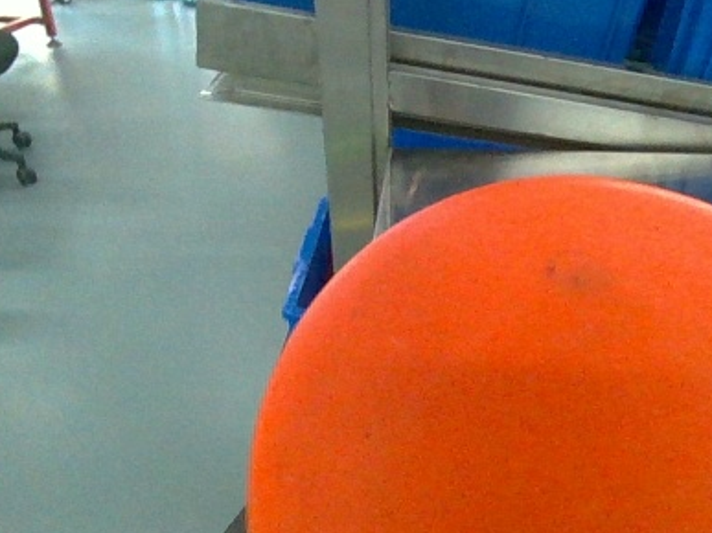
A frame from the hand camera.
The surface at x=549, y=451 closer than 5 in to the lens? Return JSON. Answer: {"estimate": true}
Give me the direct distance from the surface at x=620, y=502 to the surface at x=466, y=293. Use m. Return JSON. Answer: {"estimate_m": 0.024}
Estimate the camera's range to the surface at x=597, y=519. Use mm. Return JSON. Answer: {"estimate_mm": 58}
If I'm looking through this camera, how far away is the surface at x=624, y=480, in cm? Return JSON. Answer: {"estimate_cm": 5.9}
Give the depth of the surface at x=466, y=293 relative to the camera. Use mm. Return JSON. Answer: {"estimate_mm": 71}
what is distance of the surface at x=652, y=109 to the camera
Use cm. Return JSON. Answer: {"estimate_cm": 74.1}
